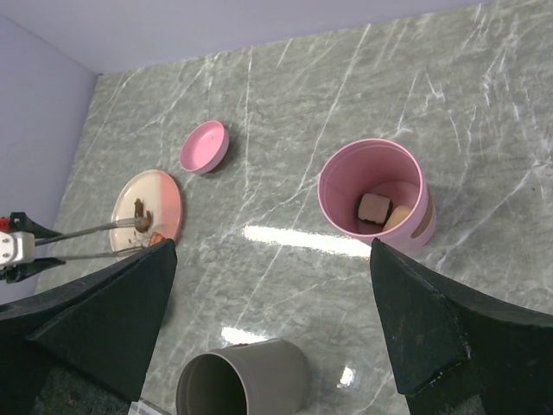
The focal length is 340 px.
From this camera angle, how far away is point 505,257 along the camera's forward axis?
402 mm

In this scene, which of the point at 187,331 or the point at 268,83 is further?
the point at 268,83

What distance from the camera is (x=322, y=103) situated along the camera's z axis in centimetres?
57.6

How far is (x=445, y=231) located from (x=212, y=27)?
57.3 cm

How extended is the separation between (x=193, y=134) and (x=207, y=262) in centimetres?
25.7

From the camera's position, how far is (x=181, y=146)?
2.357ft

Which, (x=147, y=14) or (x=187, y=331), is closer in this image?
(x=187, y=331)

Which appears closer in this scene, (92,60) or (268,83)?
(268,83)

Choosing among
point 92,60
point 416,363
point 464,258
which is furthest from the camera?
point 92,60

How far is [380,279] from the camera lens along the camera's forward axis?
13.3 centimetres

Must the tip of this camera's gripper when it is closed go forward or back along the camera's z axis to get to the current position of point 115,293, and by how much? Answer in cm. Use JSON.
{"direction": "back", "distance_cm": 5.2}

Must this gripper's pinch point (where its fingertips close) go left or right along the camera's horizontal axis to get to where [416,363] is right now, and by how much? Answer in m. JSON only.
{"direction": "right", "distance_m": 0.044}

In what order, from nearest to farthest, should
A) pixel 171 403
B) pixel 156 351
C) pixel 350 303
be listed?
1. pixel 350 303
2. pixel 171 403
3. pixel 156 351

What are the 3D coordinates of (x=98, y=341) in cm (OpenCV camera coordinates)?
(-4.9, 3.6, 8.9)

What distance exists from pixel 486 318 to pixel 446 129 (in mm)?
462

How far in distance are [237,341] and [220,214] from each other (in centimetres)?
22.0

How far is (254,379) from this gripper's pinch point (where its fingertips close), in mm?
277

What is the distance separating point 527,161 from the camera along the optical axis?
41.4cm

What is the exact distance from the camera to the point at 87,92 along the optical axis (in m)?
0.966

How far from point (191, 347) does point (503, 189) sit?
53.5 cm

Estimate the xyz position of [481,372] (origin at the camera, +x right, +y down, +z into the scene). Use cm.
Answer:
(3.8, 3.2, 6.5)

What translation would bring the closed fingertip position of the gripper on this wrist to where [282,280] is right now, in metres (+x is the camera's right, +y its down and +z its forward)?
(0.005, 0.099, 0.384)

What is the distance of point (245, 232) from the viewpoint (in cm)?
58.9

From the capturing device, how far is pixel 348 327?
469 mm

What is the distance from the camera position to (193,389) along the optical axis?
403 millimetres

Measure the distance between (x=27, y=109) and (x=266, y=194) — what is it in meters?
0.705

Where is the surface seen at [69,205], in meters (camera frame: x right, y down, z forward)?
(-0.555, -0.001, 0.876)
